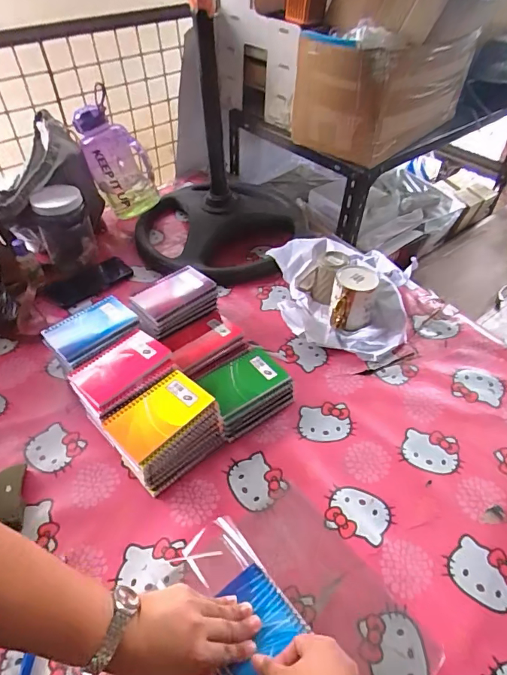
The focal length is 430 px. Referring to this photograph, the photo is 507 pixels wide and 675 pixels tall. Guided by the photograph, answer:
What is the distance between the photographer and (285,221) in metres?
1.029

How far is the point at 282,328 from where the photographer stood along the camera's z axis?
2.705 feet

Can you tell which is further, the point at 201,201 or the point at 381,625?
the point at 201,201

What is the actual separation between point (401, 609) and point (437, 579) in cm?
6.0

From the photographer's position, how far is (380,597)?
1.668 feet

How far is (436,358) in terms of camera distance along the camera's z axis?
76.6 cm

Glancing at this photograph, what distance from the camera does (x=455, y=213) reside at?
4.095 feet

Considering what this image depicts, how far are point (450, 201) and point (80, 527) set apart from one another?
47.72 inches

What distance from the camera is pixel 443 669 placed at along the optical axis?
461mm

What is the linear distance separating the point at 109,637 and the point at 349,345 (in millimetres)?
560

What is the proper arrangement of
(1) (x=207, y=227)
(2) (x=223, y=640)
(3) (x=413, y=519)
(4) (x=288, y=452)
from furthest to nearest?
(1) (x=207, y=227) > (4) (x=288, y=452) > (3) (x=413, y=519) > (2) (x=223, y=640)

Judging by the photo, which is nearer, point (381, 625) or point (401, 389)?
point (381, 625)

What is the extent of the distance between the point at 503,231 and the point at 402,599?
133.4 centimetres

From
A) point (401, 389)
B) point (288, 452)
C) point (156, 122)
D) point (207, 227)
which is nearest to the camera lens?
point (288, 452)

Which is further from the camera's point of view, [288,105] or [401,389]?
[288,105]

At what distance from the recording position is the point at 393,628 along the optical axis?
1.595 feet

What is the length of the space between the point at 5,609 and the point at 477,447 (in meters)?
0.607

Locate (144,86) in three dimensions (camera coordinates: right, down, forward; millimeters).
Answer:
(-261, -600, 1036)

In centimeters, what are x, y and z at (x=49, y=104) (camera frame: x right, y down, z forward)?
(-43.2, -49.2, 91.8)

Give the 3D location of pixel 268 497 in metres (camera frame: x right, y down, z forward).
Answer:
(0.021, 0.219, 0.594)

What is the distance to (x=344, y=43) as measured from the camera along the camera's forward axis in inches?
31.21

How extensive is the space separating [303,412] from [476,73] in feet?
3.447

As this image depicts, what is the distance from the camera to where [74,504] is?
1.920 ft
